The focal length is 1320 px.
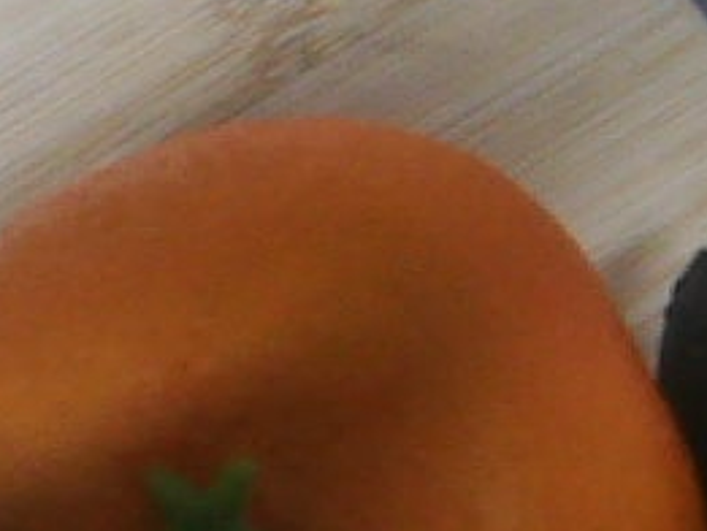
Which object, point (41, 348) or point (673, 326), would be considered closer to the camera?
point (41, 348)

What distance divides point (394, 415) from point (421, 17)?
0.08 meters

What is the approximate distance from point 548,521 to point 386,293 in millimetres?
18

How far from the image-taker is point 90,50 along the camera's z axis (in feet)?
0.52

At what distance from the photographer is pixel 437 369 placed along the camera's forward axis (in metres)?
0.09

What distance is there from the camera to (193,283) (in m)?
0.09

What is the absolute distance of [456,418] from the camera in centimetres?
9.1

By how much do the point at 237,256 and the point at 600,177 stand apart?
7.2 cm

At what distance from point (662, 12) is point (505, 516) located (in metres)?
0.09

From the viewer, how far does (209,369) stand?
9.0 cm

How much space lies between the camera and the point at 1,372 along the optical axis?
0.09 meters

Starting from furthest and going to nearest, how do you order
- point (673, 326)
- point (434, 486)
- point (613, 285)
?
1. point (613, 285)
2. point (673, 326)
3. point (434, 486)

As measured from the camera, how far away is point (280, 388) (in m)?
0.09

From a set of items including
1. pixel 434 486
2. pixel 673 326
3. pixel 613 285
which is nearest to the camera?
pixel 434 486

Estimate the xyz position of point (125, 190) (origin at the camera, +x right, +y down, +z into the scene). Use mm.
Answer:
(-18, -6, 103)

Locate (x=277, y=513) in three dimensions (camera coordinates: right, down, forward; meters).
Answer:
(-0.005, 0.016, 0.088)

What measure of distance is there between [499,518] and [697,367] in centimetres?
3.0

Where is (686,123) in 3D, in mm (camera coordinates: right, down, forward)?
(39, -17, 156)

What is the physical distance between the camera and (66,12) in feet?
0.52

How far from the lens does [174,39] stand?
0.16 m

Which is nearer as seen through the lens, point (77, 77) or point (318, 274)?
point (318, 274)

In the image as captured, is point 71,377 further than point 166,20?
No

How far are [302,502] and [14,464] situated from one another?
20 millimetres
